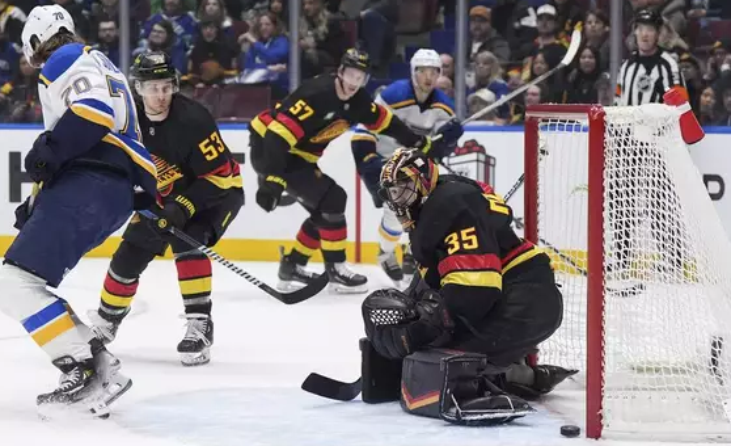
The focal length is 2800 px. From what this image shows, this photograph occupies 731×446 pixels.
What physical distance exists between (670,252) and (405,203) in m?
0.80

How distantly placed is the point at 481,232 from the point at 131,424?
1093mm

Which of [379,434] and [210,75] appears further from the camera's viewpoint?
[210,75]

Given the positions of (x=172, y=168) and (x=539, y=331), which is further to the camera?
(x=172, y=168)

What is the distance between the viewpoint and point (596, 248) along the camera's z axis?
23.4 ft

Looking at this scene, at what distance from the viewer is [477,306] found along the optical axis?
24.5 ft

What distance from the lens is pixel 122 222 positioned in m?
8.09

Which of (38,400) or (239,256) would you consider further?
(239,256)

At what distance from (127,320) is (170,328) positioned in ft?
1.23

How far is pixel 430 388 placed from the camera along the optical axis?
7.57 meters

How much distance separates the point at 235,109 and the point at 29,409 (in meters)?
8.53

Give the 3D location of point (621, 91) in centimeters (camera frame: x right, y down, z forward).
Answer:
(130, -67, 1424)

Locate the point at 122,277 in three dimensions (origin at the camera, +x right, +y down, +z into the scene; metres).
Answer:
(-0.84, 0.19, 9.74)

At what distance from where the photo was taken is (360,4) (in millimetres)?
16876

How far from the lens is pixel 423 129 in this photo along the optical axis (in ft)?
46.7

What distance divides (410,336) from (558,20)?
8.51 metres

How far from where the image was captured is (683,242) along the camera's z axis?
7810 millimetres

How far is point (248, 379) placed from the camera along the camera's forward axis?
910cm

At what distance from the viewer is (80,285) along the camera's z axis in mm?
14246

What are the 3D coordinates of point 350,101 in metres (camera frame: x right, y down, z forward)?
(-0.07, -0.57, 13.16)

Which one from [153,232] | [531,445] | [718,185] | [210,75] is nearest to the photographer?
[531,445]

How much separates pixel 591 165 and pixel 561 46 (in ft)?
28.9

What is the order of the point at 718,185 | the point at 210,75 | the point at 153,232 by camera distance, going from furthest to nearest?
1. the point at 210,75
2. the point at 718,185
3. the point at 153,232
